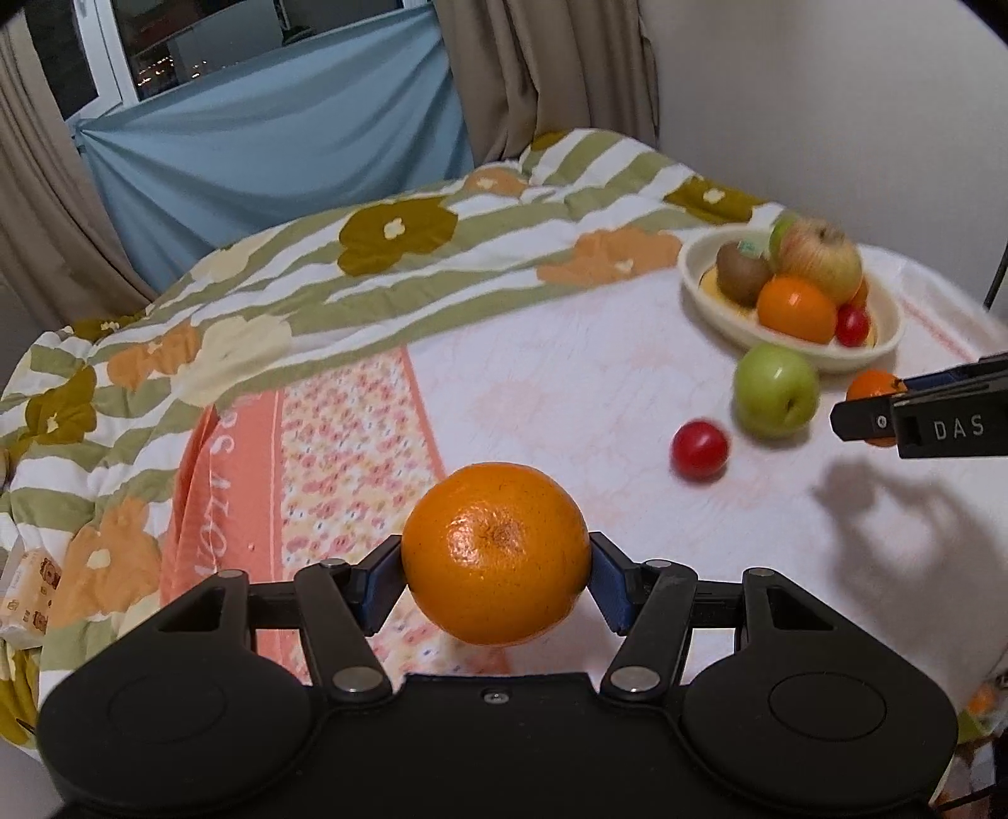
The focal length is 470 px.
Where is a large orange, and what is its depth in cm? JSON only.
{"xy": [495, 544], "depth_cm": 12.1}
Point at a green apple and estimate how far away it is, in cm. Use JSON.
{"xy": [775, 379], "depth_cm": 22.5}
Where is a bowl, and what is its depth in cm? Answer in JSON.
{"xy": [698, 257], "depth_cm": 35.6}
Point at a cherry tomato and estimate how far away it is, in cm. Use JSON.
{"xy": [701, 447], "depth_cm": 23.0}
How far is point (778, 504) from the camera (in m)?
0.221
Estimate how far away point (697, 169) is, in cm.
120.2
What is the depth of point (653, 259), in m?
0.723
